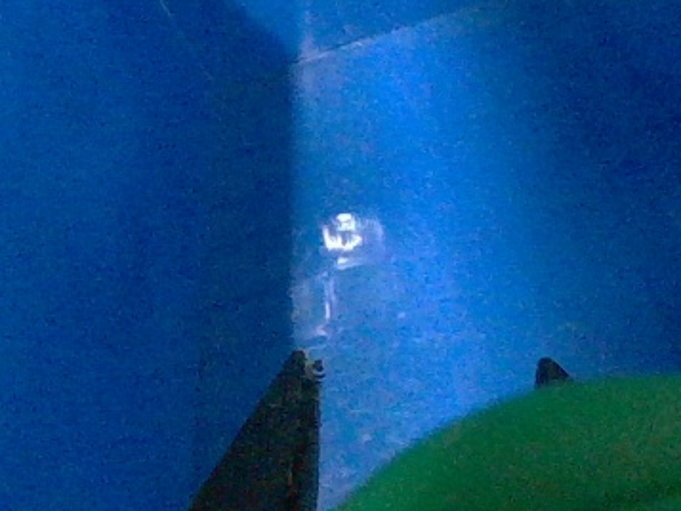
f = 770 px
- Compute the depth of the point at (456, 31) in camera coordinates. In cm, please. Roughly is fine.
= 41
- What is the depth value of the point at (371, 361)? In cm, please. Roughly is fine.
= 32
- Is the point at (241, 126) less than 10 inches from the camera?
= no
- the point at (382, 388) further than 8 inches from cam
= yes
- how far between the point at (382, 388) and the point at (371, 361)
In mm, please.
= 13
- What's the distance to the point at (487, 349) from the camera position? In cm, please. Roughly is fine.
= 31
